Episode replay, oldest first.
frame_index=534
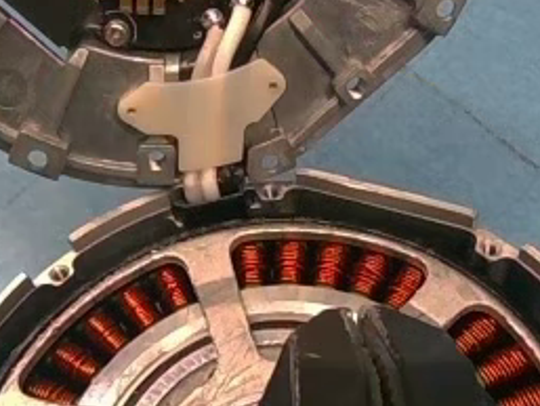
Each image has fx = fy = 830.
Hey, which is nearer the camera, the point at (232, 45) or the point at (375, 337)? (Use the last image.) The point at (375, 337)
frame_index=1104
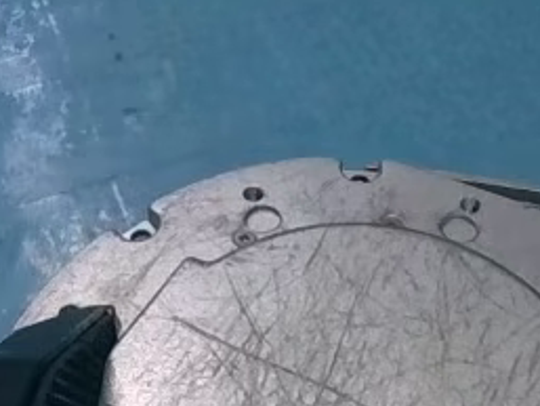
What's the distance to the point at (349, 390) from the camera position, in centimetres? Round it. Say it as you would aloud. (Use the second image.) Nine centimetres
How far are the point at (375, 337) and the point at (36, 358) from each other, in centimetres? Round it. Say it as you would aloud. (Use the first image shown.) Five centimetres
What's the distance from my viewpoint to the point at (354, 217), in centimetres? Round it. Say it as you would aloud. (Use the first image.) Eleven centimetres
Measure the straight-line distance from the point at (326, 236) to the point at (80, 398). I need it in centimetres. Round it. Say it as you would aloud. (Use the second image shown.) Four centimetres
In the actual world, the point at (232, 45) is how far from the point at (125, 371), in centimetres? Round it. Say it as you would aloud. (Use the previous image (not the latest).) Five centimetres
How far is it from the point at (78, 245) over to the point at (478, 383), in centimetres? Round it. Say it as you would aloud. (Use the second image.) Nine centimetres
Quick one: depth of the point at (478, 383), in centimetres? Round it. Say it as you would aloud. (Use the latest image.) Nine centimetres
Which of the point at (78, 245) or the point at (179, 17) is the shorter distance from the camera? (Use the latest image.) The point at (78, 245)
